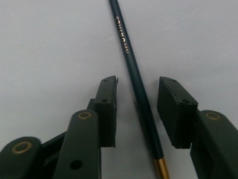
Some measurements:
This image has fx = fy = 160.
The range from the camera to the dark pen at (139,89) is 0.10 m.
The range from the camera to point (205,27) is 0.10 m.
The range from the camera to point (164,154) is 0.11 m.
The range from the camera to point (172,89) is 0.08 m.
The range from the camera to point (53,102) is 0.11 m.
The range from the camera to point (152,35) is 0.11 m.
